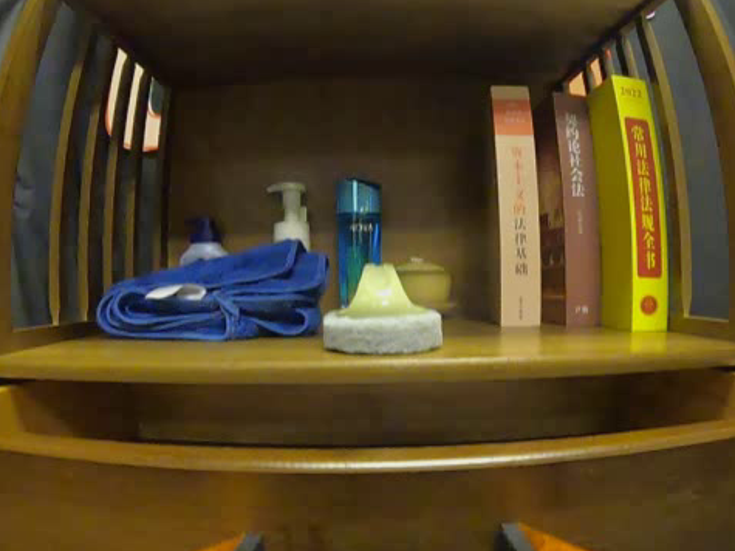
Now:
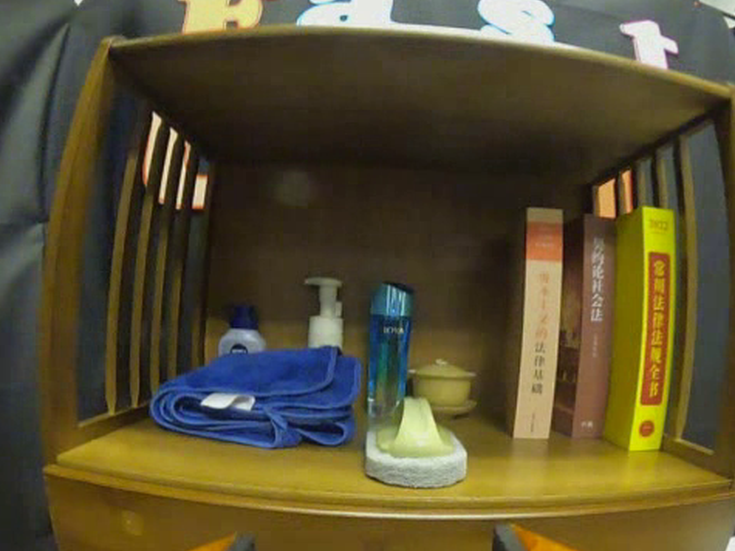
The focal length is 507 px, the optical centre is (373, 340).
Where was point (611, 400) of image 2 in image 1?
[606, 281]
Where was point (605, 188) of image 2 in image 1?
[575, 80]
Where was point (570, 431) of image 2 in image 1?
[563, 318]
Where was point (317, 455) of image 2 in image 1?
[276, 344]
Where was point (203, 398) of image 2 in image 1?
[148, 292]
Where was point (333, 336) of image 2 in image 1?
[298, 239]
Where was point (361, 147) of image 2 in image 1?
[315, 52]
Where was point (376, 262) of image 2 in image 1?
[341, 167]
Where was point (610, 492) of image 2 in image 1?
[616, 355]
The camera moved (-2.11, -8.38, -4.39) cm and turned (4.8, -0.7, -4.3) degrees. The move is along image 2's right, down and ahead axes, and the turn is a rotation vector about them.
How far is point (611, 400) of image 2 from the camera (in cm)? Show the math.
In image 1: (606, 281)
Lens distortion: too large to triangulate
Estimated depth: about 50.5 cm
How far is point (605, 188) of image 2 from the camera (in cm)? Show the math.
In image 1: (575, 80)
Lens distortion: too large to triangulate
Estimated depth: about 64.1 cm
